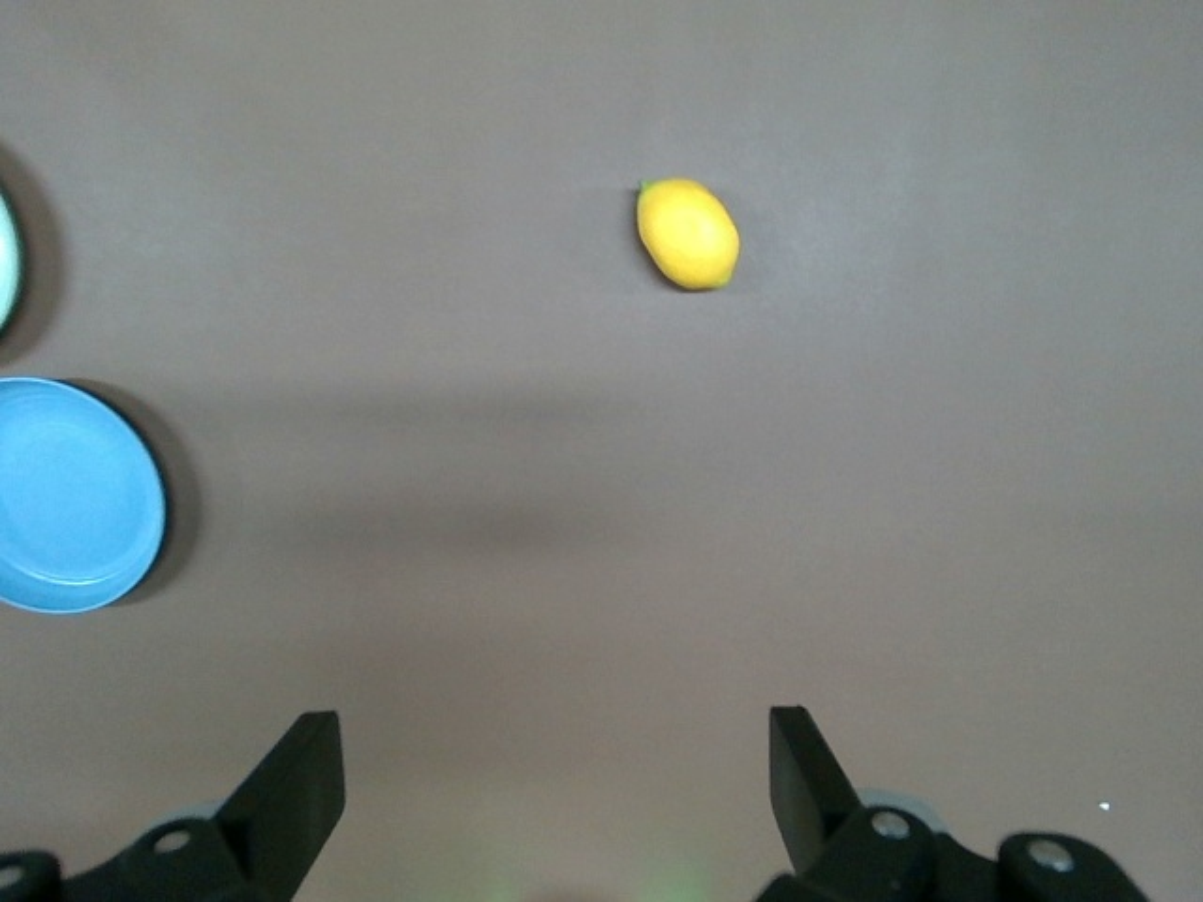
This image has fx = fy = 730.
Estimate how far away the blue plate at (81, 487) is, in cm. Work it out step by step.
Actual span ≈ 18.9 cm
Edges: (82, 391), (82, 611)
Span in pixels = 611 − 391 = 220 px
Depth = focal length × actual span / span in pixels = 730 × 18.9 / 220 = 62.7 cm
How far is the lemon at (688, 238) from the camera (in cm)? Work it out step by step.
Actual span ≈ 7.5 cm
Edges: (688, 179), (688, 288)
Span in pixels = 288 − 179 = 109 px
Depth = focal length × actual span / span in pixels = 730 × 7.5 / 109 = 50.2 cm
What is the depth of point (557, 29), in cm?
52.6
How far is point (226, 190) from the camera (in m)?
0.559
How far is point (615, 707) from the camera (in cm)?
63.8
